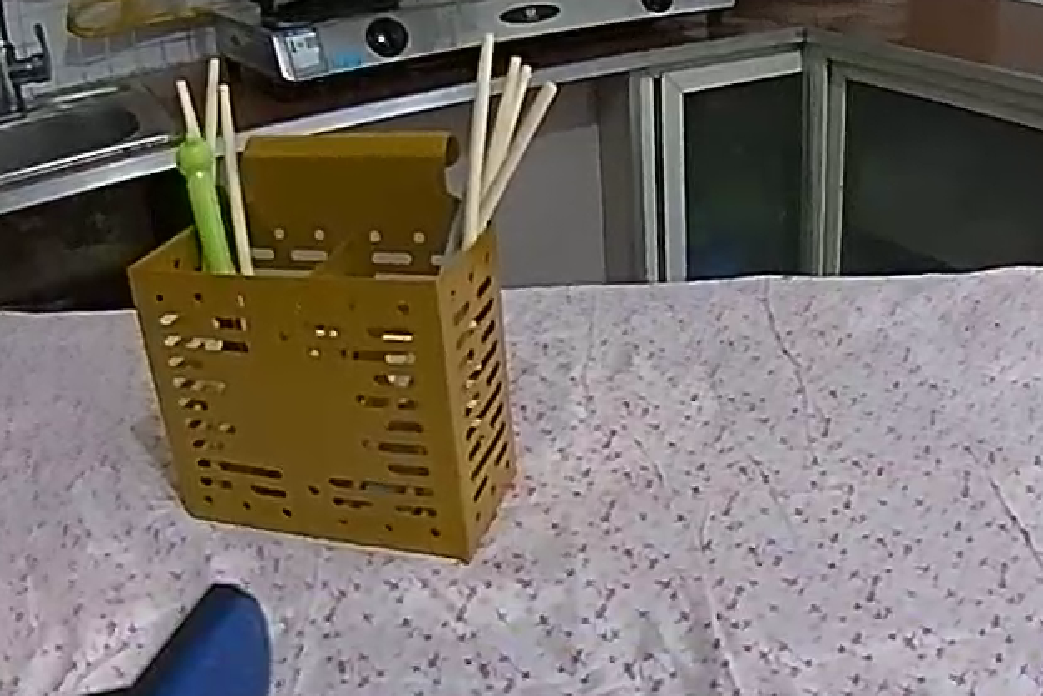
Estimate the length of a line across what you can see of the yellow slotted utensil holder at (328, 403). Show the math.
Physical size ≈ 18.6 cm
Edges: (302, 137), (338, 540)
Apparent size = √((338 - 302)² + (540 - 137)²) = 405 px
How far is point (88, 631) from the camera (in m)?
0.37
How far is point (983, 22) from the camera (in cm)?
162.1
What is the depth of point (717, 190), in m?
1.59
